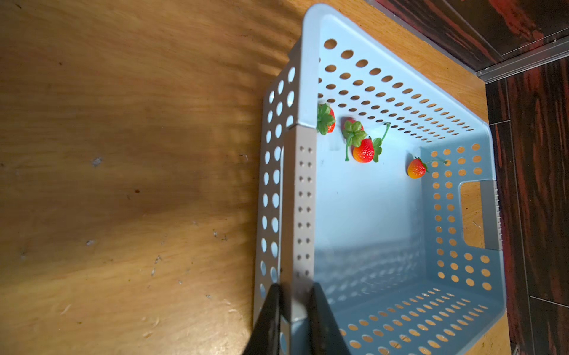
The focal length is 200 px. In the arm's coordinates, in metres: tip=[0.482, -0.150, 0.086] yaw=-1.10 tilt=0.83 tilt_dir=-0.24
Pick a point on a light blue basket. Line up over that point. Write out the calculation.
Light blue basket: pixel (401, 101)
Going straight down, the gripper lands at: (287, 290)
Error right in the picture ≈ 0.139 m
Error up in the picture ≈ 0.129 m
Picture right, in the arm's axes = (cos(yaw), sin(yaw)) = (cos(-1.10), sin(-1.10)) = (0.454, -0.891)
Picture up, in the arm's axes = (-sin(yaw), cos(yaw)) = (0.891, 0.454)
Move = error right × picture right + error up × picture up = 0.139 × (0.454, -0.891) + 0.129 × (0.891, 0.454) = (0.178, -0.065) m
Target = tip + move = (0.482, -0.150) + (0.178, -0.065) = (0.660, -0.215) m
Distance to move = √(0.178² + (-0.065)²) = 0.189 m
Lined up already (within 0.02 m)? 0.189 ≥ 0.02, so no
